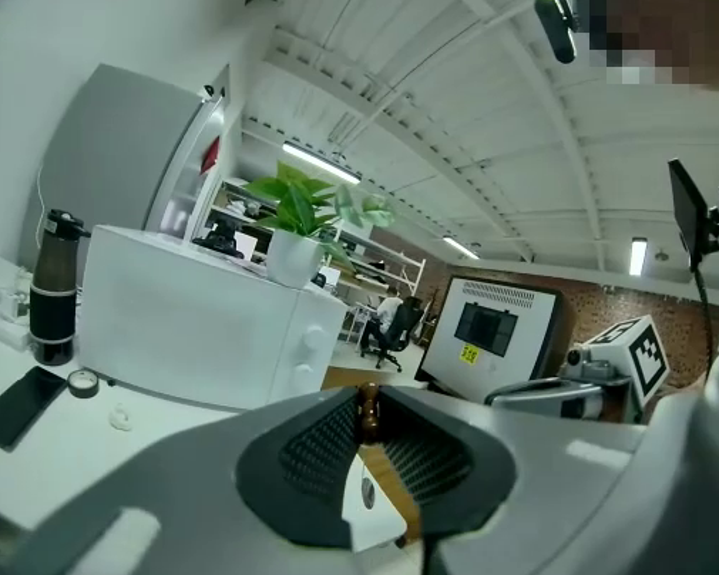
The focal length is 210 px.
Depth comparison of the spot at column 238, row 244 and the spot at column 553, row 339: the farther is the spot at column 238, row 244.
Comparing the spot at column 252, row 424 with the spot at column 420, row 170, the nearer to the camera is the spot at column 252, row 424.
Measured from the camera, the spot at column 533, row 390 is 0.16 meters away.
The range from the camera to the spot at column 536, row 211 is 2.55 meters.
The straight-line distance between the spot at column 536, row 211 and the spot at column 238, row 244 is 4.10 meters.
